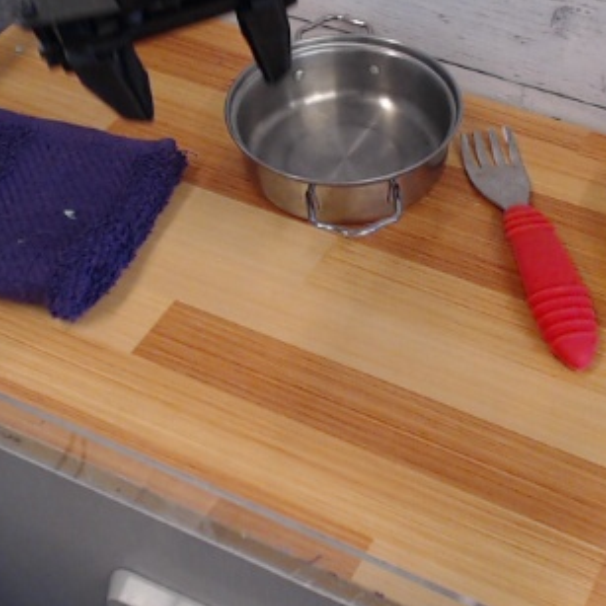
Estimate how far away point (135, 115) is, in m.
0.465
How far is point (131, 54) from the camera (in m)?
0.467
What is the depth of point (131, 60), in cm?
46.4
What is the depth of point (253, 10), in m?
0.425
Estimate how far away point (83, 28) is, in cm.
42.7
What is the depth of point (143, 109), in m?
0.463
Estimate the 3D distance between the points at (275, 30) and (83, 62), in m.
0.069
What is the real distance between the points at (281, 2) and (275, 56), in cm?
2.6
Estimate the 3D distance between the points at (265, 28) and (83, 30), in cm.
6.4
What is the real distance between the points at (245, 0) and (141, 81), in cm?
6.7
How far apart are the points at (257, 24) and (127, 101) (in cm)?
6.2
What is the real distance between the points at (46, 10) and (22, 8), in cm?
0.9
